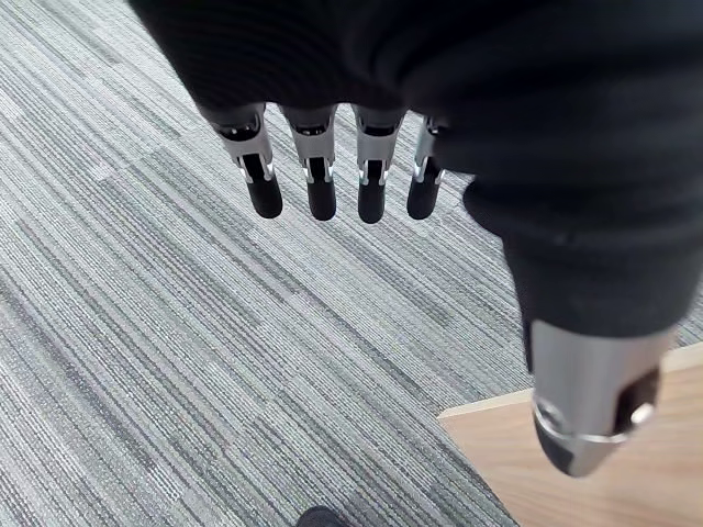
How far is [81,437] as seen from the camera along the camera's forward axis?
399mm

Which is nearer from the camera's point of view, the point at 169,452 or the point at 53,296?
the point at 169,452

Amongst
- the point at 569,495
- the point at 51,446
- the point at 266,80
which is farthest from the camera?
the point at 51,446

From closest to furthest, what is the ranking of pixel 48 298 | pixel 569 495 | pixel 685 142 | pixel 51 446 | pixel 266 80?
pixel 685 142 < pixel 266 80 < pixel 569 495 < pixel 51 446 < pixel 48 298

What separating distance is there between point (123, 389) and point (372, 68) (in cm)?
52.0

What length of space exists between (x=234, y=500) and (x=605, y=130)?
492 millimetres

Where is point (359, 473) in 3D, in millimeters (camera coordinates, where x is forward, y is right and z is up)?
(428, -3, -258)

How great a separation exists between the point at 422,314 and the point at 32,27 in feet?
3.415

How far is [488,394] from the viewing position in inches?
19.71

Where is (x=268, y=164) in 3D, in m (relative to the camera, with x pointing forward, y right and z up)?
(0.137, -0.039, 0.045)

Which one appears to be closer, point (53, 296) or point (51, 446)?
point (51, 446)

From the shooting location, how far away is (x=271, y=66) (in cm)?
6.1

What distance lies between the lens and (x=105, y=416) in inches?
16.23

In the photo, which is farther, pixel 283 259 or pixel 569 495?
pixel 283 259

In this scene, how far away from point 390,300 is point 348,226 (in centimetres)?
15.7

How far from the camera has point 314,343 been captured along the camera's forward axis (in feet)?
1.620

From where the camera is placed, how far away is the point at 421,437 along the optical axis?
45.8 centimetres

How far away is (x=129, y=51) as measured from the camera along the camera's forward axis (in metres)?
0.719

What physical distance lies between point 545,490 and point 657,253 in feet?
1.101

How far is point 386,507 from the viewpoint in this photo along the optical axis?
41.6 cm

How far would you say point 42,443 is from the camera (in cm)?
39.0

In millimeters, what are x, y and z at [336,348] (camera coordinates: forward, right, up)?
(496, -38, -112)

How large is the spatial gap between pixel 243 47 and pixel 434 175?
9.7 centimetres
